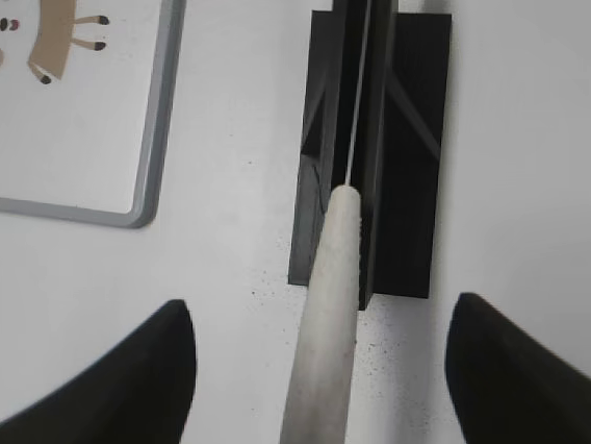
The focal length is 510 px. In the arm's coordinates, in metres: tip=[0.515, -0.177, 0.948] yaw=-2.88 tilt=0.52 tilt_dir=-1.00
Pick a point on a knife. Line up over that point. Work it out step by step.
Knife: pixel (324, 345)
Where the gripper would land: (334, 327)
Offset right in the picture ≈ -0.002 m
Offset up in the picture ≈ -0.005 m
Picture right, in the arm's axes = (cos(yaw), sin(yaw)) = (cos(-2.88), sin(-2.88)) = (-0.966, -0.259)
Picture up, in the arm's axes = (-sin(yaw), cos(yaw)) = (0.259, -0.966)
Move = offset right * picture right + offset up * picture up = -0.002 * (-0.966, -0.259) + (-0.005) * (0.259, -0.966) = (0.001, 0.005) m
New position = tip + move = (0.515, -0.177) + (0.001, 0.005) = (0.516, -0.172) m
Distance to move = sqrt(0.001^2 + 0.005^2) = 0.005 m
Already lined up (within 0.02 m)? 0.005 < 0.02, so yes
